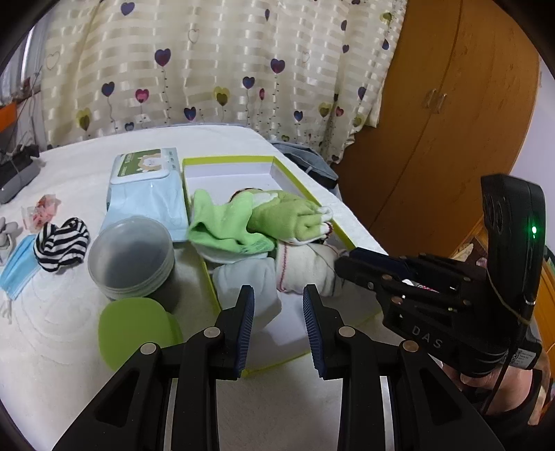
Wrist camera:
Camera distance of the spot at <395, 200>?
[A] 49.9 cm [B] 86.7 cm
[B] 86.7 cm
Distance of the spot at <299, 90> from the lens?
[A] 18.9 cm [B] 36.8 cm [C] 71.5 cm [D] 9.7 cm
[C] 71.5 cm
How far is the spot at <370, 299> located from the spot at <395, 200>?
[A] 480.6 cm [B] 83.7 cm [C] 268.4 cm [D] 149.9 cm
[B] 83.7 cm
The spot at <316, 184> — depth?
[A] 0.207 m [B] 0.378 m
[B] 0.378 m
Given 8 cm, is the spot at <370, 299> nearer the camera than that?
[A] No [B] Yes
[A] No
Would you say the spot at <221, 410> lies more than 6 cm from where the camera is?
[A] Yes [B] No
[A] Yes
